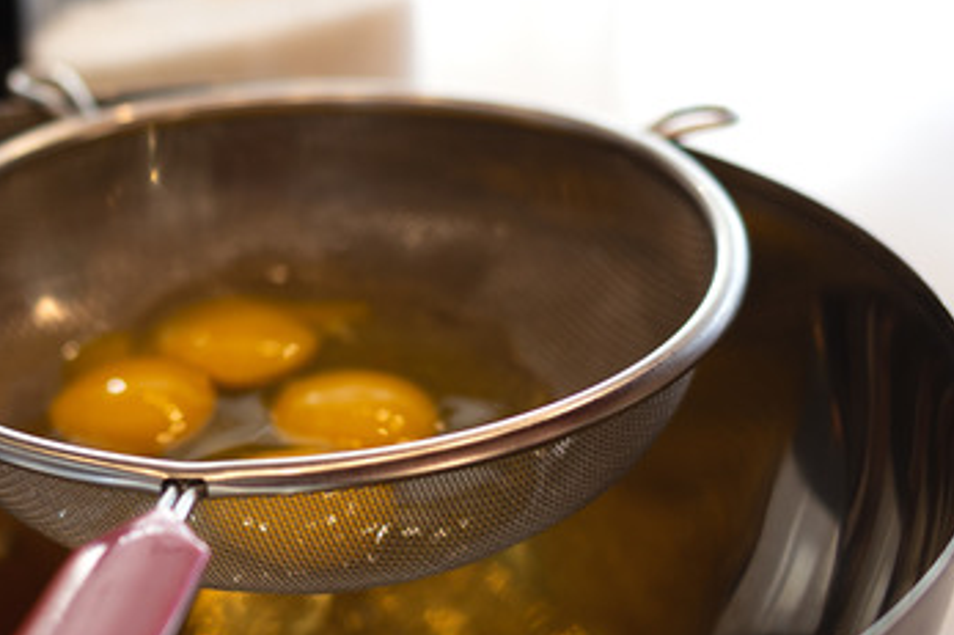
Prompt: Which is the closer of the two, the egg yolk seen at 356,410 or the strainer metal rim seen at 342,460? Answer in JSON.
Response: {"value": "strainer metal rim"}

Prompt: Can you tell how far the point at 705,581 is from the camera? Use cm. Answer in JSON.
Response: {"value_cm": 58.0}

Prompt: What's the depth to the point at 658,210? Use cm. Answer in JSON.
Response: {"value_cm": 61.7}

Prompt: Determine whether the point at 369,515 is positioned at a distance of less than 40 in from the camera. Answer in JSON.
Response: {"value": true}

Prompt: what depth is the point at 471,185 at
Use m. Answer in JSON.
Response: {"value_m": 0.655}

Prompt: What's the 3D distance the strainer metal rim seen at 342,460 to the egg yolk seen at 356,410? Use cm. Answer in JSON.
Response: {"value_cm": 10.2}

